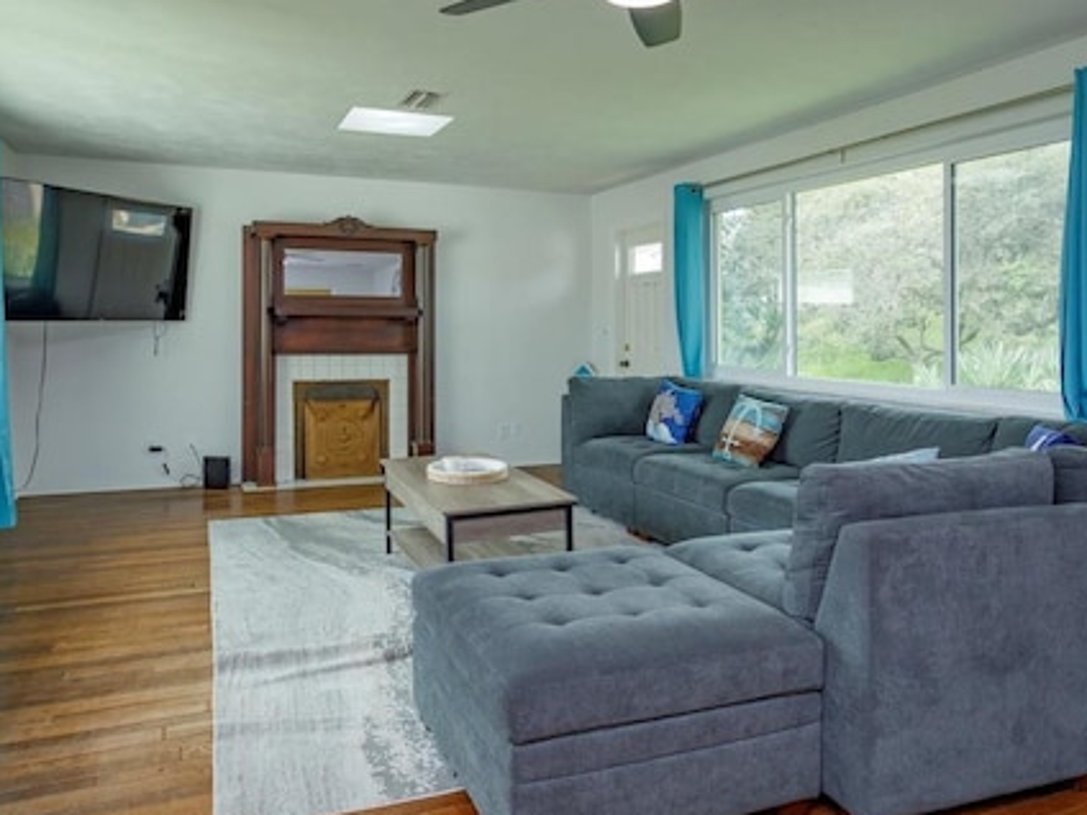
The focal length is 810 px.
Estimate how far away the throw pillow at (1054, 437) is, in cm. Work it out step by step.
Edge pixels: (1025, 439), (1077, 442)
Actual size ≈ 19.7 cm
Size in pixels = √((1077 - 1025)² + (442 - 439)²) = 52 px
Depth = focal length · actual size / size in pixels = 810 · 19.7 / 52 = 306.9 cm
